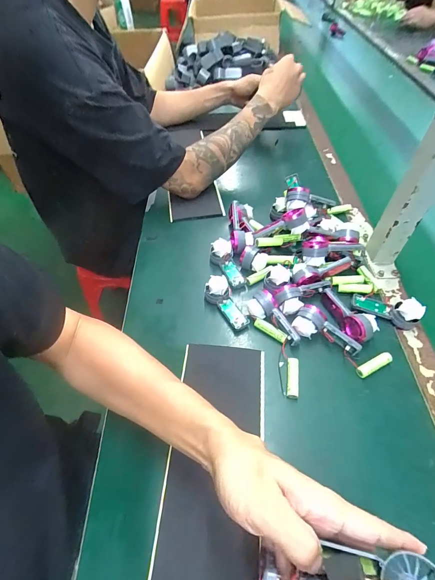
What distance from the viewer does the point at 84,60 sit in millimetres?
467

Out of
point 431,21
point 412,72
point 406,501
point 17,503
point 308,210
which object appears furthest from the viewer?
point 431,21

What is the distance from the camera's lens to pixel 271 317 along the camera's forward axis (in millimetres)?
446

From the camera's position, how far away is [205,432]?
27.4 cm

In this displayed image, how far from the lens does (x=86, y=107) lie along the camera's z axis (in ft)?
1.56

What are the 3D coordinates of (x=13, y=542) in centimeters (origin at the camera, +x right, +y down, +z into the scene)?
(-18.1, 22.4, 27.0)

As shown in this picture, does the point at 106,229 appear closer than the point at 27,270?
No

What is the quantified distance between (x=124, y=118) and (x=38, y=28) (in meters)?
0.16

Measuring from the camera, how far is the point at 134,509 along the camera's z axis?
316 millimetres

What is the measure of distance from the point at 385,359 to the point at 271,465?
0.25 m

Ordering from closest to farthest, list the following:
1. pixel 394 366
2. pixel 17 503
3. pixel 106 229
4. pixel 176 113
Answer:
1. pixel 17 503
2. pixel 394 366
3. pixel 106 229
4. pixel 176 113

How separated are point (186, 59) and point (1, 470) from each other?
127.5 centimetres

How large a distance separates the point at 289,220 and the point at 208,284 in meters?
0.17

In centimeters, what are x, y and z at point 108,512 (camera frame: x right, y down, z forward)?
(-11.2, 22.9, 31.4)

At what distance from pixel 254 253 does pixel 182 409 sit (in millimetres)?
285

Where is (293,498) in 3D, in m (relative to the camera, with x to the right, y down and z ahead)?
(0.055, 0.152, 0.222)

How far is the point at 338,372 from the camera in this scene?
1.335 feet

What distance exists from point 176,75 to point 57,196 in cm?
63.4

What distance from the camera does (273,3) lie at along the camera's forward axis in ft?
3.50

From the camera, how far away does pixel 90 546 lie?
0.30 meters

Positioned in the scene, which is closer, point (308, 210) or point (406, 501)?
point (406, 501)

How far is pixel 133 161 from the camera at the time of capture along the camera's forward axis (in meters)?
0.54

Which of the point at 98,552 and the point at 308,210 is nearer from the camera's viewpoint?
the point at 98,552
